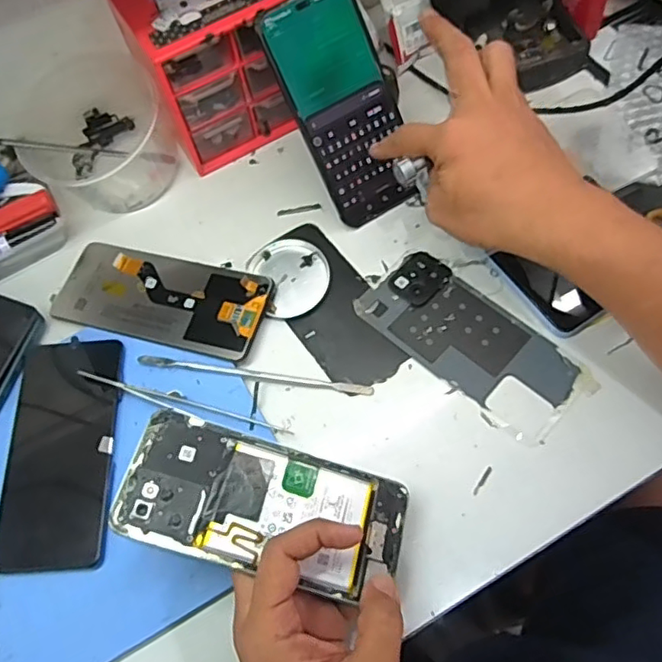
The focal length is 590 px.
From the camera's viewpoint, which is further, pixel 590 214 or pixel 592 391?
pixel 592 391

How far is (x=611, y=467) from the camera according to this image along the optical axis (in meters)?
0.383

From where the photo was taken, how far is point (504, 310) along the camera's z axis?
1.431ft

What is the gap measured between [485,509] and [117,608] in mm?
236

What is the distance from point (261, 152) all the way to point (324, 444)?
26.8 cm

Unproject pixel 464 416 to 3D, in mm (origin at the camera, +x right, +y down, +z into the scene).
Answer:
(91, 58, 403)

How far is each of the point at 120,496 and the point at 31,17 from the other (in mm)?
365

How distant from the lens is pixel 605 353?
41.5 centimetres

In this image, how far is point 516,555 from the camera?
1.201 ft

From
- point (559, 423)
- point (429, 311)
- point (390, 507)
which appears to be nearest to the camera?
point (390, 507)

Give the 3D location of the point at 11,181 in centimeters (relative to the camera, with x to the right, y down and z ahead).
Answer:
(-26.1, -12.2, 48.7)

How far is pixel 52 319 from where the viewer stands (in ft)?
1.486

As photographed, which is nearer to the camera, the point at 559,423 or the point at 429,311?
the point at 559,423

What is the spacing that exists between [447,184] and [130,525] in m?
0.271

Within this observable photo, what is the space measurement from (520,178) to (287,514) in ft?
0.789

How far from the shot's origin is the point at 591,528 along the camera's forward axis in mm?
536

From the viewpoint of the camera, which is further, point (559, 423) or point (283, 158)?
point (283, 158)

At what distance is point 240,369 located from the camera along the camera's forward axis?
421 mm

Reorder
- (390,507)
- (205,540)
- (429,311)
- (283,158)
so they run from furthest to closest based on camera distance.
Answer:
(283,158) > (429,311) > (390,507) > (205,540)

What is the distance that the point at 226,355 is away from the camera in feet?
1.379

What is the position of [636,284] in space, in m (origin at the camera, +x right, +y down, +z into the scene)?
(0.170, -0.026, 0.333)

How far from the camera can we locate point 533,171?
358 mm

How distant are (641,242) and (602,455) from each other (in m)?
0.142
